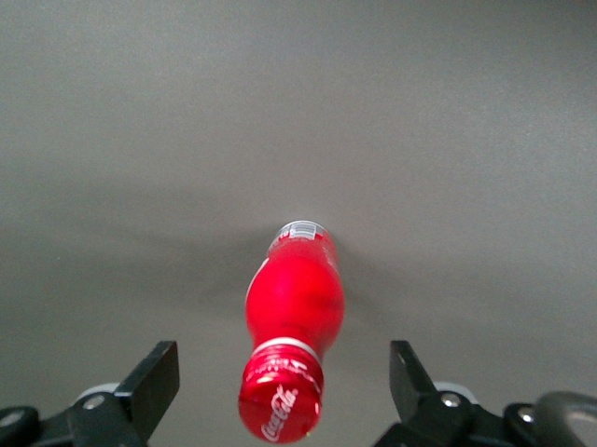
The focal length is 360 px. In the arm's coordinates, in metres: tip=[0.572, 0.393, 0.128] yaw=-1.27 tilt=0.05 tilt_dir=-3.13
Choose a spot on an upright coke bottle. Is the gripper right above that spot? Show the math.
Upright coke bottle: pixel (294, 298)
Where the gripper would land: (280, 347)
Error right in the picture ≈ 0.006 m
Error up in the picture ≈ 0.023 m
Picture right, in the arm's axes = (cos(yaw), sin(yaw)) = (cos(-1.27), sin(-1.27)) = (0.296, -0.955)
Picture up, in the arm's axes = (-sin(yaw), cos(yaw)) = (0.955, 0.296)
Move = error right · picture right + error up · picture up = 0.006 · (0.296, -0.955) + 0.023 · (0.955, 0.296) = (0.024, 0.001) m
New position = tip + move = (0.572, 0.393) + (0.024, 0.001) = (0.596, 0.394) m
Length of the move = √(0.024² + 0.001²) = 0.024 m
Lined up (within 0.02 m)? 0.024 ≥ 0.02, so no
